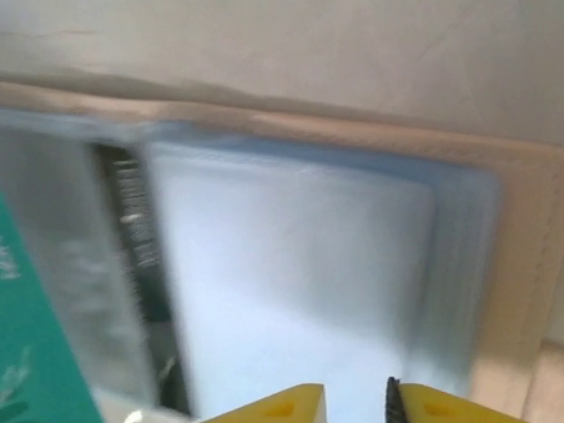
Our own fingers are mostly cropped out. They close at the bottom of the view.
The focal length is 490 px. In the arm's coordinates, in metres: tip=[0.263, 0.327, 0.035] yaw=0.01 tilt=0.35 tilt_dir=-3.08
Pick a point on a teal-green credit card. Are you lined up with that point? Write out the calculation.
Teal-green credit card: pixel (8, 361)
Spot straight below the gripper: (378, 365)
Offset right in the image: about -0.084 m
Offset up in the image: about -0.005 m
Image right, in the arm's axes = (cos(yaw), sin(yaw)) = (cos(0.01), sin(0.01)) = (1.000, 0.010)
Image up, in the arm's axes = (-sin(yaw), cos(yaw)) = (-0.010, 1.000)
Move = offset right * image right + offset up * image up = -0.084 * (1.000, 0.010) + (-0.005) * (-0.010, 1.000) = (-0.084, -0.006) m
Goal = tip + move = (0.263, 0.327) + (-0.084, -0.006) = (0.179, 0.321) m
Distance to move = sqrt((-0.084)^2 + (-0.006)^2) = 0.084 m
Lined up (within 0.02 m)? 0.084 >= 0.02, so no
